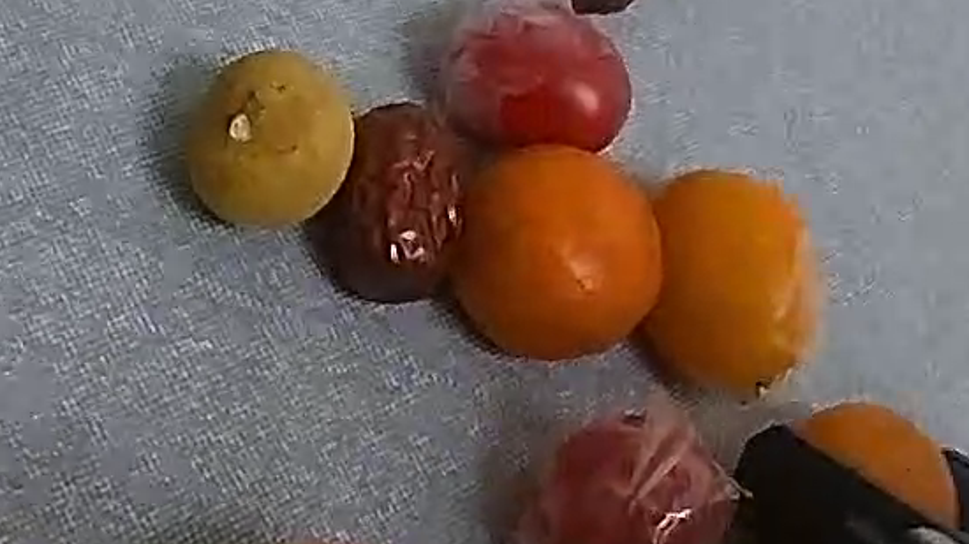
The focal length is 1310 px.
If the orange near (x=561, y=264) should be pushed toward the yellow-green fruit near (x=268, y=145), do the fingers go on its left or right side in the camera image?
Answer: Right.
If the box drawn around the orange near (x=561, y=264) is expanded until it covers the yellow-green fruit near (x=268, y=145) too, which vertical edge of the box stays where it was, the left or right one?
Answer: Right.
